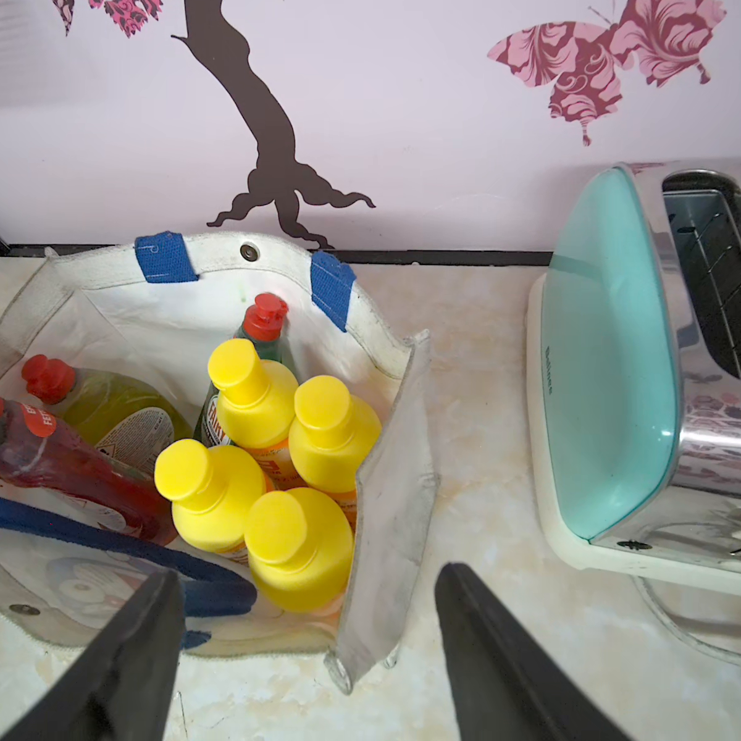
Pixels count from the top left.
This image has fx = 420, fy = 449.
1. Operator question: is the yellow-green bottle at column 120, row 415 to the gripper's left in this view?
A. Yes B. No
A
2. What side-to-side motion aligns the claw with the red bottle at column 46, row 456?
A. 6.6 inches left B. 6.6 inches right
A
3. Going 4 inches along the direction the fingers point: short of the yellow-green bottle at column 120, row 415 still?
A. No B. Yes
B
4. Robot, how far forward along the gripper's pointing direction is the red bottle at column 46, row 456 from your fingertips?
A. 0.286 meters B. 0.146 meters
B
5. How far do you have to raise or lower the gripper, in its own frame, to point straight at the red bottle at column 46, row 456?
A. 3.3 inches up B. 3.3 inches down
B
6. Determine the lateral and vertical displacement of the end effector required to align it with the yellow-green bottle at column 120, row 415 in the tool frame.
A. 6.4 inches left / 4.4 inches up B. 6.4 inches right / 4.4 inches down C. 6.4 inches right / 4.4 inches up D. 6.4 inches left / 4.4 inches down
D
